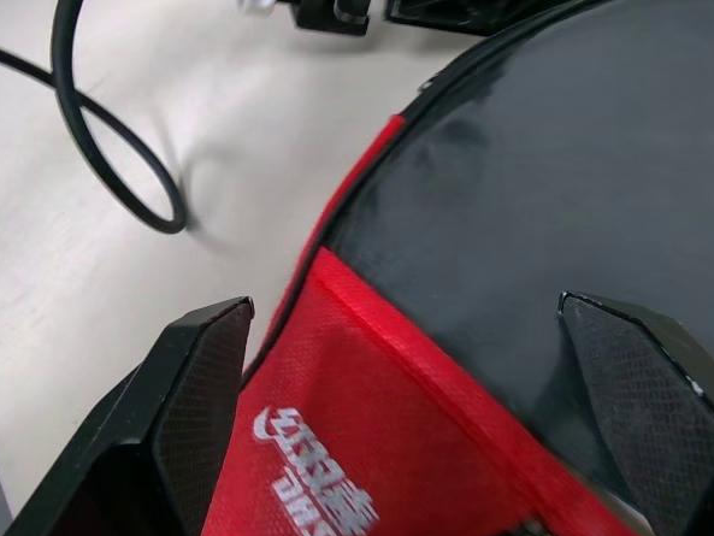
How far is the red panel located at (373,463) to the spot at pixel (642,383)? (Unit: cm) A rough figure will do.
~6 centimeters
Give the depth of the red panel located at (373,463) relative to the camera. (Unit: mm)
The camera is 106 millimeters from the red panel located at (373,463).
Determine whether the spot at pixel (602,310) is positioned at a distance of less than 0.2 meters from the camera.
yes
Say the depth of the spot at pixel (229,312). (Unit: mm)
91 millimeters or so.
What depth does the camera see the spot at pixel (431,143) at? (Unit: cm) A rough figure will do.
15 centimeters, roughly.
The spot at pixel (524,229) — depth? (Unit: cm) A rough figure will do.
It's about 12 centimeters away.
